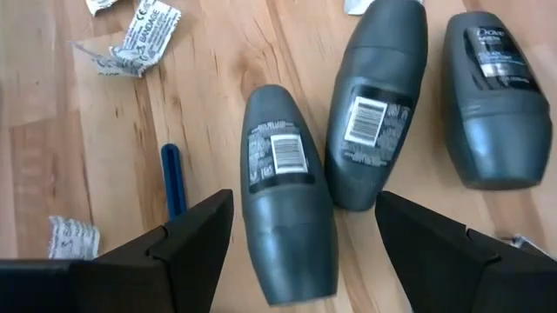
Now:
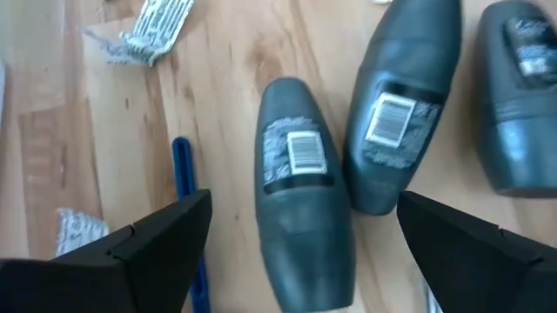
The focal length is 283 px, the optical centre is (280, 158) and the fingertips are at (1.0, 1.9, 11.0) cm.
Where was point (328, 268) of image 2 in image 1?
[312, 259]
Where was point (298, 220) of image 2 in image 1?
[283, 216]
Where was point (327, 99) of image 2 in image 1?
[307, 104]
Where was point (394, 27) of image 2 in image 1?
[367, 36]
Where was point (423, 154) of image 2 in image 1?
[398, 152]
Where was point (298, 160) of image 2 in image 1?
[281, 160]
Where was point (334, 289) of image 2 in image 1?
[318, 279]
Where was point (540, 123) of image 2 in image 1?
[501, 120]
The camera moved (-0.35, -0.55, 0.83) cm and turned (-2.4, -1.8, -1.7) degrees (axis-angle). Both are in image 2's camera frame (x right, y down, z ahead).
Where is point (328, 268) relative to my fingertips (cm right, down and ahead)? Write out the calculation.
In image 1: (312, 259)
Lens distortion: small
With the camera's turn undone = (312, 259) rotated by (2.4, 1.8, 1.7) degrees = (318, 247)
Shift in y = 247 - 268 = -21 px
Pixels from centre = 247 - 158 = 89 px
Depth = (focal length × move down - pixels from centre × move ahead) / shift = (283 × (-0.55) - 89 × 0.83) / (-21) = (-155.65 - 73.87) / (-21) = -229.52 / (-21) = 10.9 cm
Right of the camera = (x - centre x) × depth / focal length = (328 - 280) × 10.9 / 283 = 1.8 cm
Down from the camera = (y - centre y) × depth / focal length = (268 - 158) × 10.9 / 283 = 4.2 cm
Offset = (right, down, depth) - fingertips = (1.8, 4.2, 10.9) - (1.0, 1.9, 11.0) = (0.8, 2.3, -0.1) cm
Would the fingertips close on that exact spot? no
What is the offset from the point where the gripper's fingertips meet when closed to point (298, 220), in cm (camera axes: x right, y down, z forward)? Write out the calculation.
In image 1: (283, 216)
Lens distortion: small
With the camera's turn undone = (283, 216) rotated by (2.4, 1.8, 1.7) degrees = (290, 204)
Shift in y = 204 - 220 = -16 px
Pixels from centre = 204 - 158 = 46 px
Depth = (focal length × move down - pixels from centre × move ahead) / shift = (283 × (-0.55) - 46 × 0.83) / (-16) = (-155.65 - 38.18) / (-16) = -193.83 / (-16) = 12.1 cm
Right of the camera = (x - centre x) × depth / focal length = (298 - 280) × 12.1 / 283 = 0.8 cm
Down from the camera = (y - centre y) × depth / focal length = (220 - 158) × 12.1 / 283 = 2.7 cm
Offset = (right, down, depth) - fingertips = (0.8, 2.7, 12.1) - (1.0, 1.9, 11.0) = (-0.2, 0.8, 1.1) cm
Would the fingertips close on that exact spot? maybe
